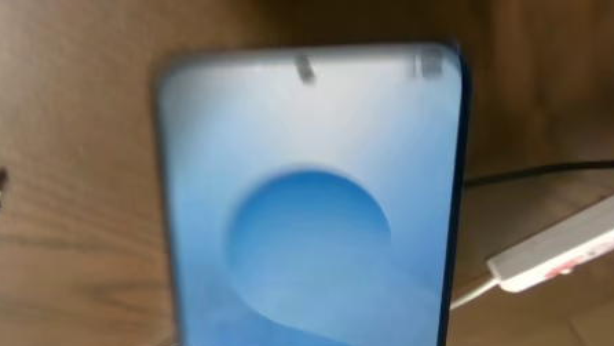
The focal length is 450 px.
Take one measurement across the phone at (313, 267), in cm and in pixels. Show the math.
Actual size: about 7.2 cm
Endpoints: (173, 275), (452, 261)
Size in the image = sqrt((452 - 173)^2 + (275 - 261)^2) = 279 px
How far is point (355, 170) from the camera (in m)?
0.11
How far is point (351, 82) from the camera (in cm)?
10.0
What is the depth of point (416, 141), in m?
0.10
